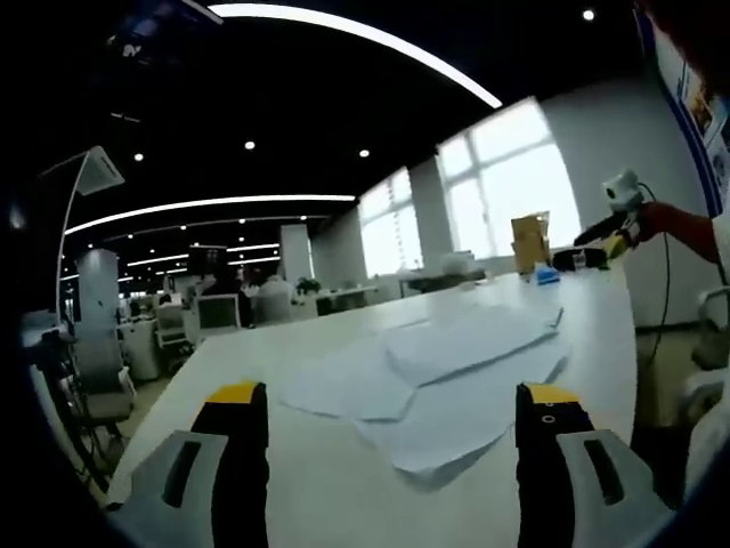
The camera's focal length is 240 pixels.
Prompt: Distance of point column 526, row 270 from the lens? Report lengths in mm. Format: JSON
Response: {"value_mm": 1578}

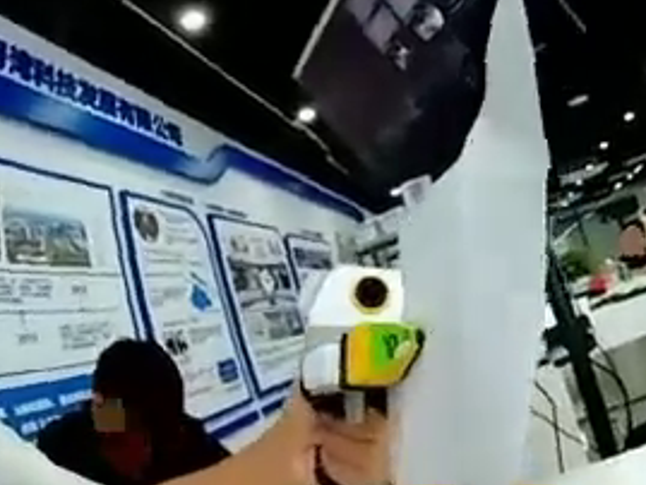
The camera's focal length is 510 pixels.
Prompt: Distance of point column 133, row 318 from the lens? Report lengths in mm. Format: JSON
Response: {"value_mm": 2031}

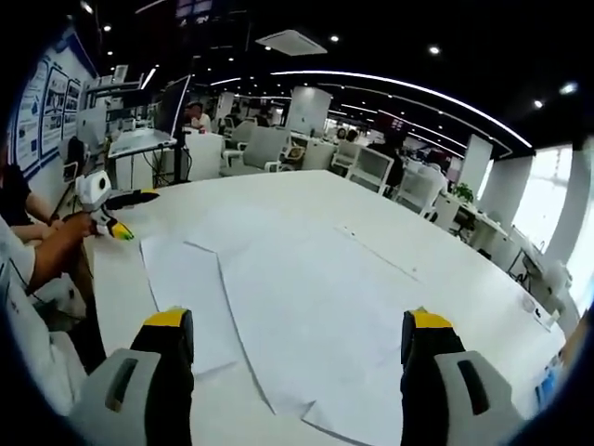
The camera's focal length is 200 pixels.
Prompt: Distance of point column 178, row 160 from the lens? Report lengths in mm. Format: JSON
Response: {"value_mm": 738}

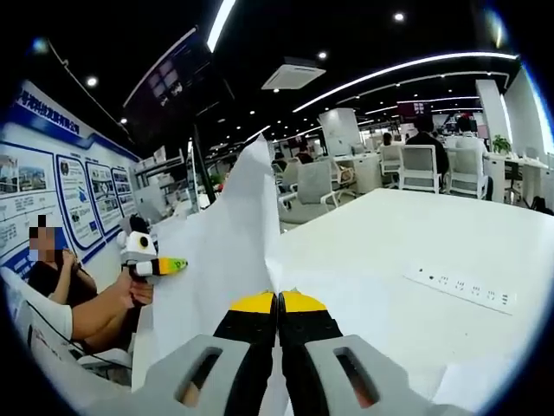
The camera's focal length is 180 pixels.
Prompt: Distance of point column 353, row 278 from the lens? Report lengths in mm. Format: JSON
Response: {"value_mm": 343}

